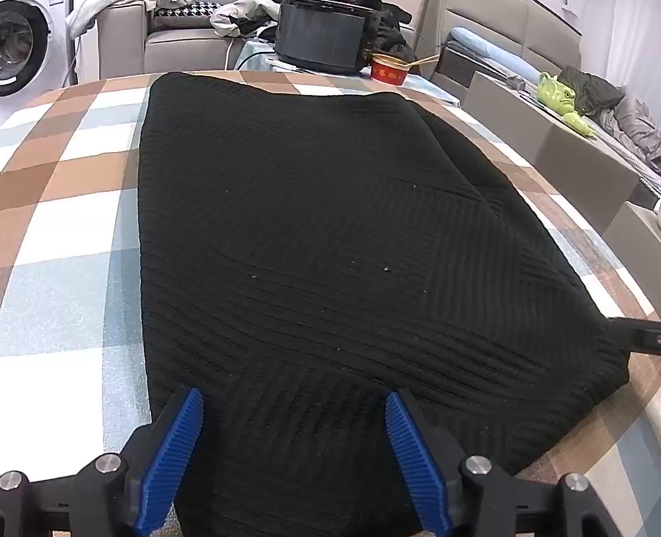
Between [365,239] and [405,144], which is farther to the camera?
[405,144]

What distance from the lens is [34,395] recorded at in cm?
10.8

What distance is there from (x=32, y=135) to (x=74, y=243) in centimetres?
22.5

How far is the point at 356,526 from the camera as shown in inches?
3.93

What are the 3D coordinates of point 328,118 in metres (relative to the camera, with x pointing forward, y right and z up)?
(0.310, 0.001, 0.137)

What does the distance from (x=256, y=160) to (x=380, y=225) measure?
95 millimetres

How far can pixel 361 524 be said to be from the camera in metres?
0.10

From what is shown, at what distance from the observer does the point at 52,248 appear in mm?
168

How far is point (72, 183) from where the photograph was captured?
21.5 cm

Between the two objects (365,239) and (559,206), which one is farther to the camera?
(559,206)

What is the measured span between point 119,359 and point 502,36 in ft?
11.90

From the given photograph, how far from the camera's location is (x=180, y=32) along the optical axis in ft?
4.11

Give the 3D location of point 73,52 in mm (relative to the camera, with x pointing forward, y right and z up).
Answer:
(1158, -1168, 1088)

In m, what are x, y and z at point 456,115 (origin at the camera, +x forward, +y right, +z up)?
(0.558, 0.223, 0.265)

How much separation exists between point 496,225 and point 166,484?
0.24 metres

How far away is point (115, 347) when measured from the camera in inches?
5.44

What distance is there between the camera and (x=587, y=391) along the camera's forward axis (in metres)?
0.16

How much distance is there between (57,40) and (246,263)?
182.5 cm

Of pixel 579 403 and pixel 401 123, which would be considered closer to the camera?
pixel 579 403

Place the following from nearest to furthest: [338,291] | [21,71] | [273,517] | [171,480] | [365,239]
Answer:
[171,480] < [273,517] < [338,291] < [365,239] < [21,71]

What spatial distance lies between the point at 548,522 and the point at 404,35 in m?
2.06

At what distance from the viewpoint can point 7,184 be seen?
201 mm

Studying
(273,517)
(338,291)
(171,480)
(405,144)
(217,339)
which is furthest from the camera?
(405,144)
